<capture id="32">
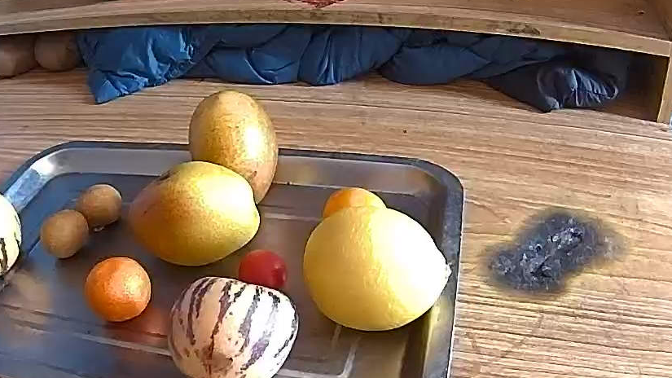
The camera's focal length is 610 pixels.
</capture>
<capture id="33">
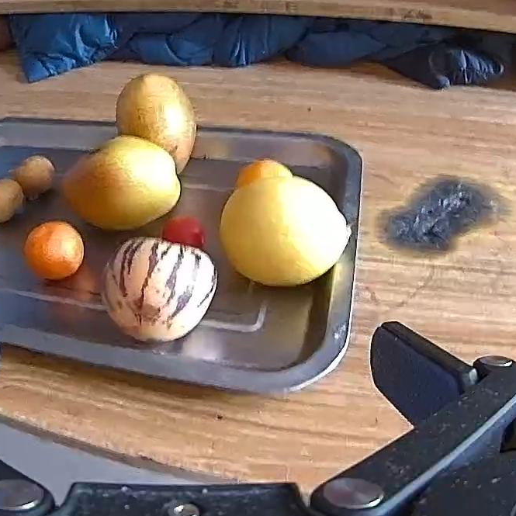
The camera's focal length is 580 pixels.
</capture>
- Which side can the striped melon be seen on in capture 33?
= left
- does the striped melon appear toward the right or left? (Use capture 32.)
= left
